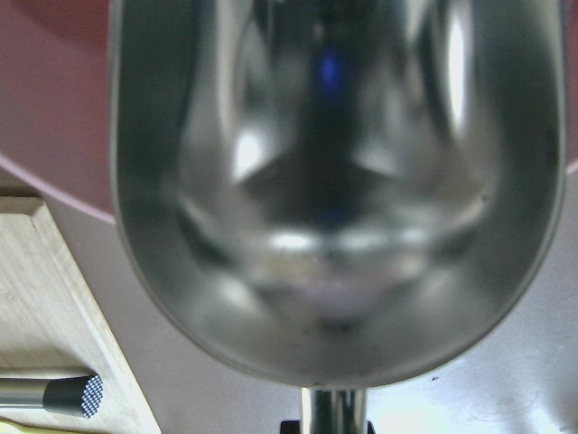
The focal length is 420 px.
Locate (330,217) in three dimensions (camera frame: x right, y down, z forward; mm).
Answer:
(9, 0, 98)

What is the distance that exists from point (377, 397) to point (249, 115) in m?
0.365

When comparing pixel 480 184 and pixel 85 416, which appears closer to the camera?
pixel 480 184

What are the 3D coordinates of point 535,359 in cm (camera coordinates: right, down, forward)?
(20.4, 12.0, 34.7)

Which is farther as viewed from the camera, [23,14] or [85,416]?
[85,416]

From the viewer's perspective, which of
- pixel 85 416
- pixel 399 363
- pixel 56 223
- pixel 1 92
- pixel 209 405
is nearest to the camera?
pixel 399 363

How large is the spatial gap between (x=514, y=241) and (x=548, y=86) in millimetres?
36

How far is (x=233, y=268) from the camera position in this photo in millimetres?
94

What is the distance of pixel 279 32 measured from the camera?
4.02 inches

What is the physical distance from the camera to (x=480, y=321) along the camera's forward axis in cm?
9.1

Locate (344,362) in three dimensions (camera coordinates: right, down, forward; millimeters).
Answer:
(12, 31, 90)

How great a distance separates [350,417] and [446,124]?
76mm

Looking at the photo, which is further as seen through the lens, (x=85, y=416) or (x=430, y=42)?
(x=85, y=416)

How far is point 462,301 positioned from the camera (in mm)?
91

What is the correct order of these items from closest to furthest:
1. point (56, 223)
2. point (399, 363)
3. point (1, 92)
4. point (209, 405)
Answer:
1. point (399, 363)
2. point (1, 92)
3. point (56, 223)
4. point (209, 405)

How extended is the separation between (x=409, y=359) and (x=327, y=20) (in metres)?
0.081

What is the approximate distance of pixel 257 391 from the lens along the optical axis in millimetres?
391

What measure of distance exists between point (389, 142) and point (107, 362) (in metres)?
0.314

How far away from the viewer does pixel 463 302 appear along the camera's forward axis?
0.090 m

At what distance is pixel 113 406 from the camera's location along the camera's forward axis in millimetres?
381

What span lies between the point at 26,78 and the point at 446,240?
120 mm

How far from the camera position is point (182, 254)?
92mm

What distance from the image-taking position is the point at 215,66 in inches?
3.98
